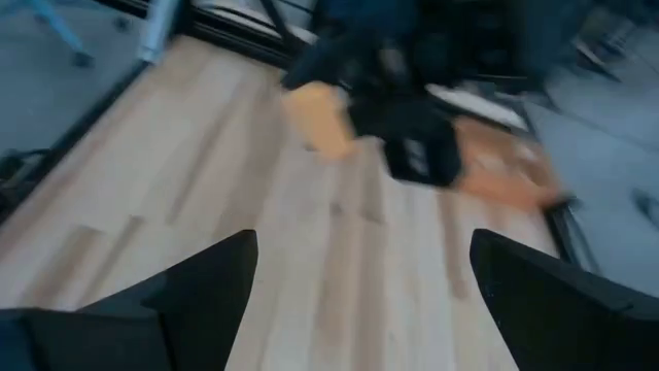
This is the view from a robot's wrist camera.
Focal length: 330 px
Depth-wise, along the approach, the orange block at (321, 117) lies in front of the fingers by 6.8 cm.
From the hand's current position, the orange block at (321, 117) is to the left.
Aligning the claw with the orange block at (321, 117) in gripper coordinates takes 1.6 cm to the left and 3.1 cm up.
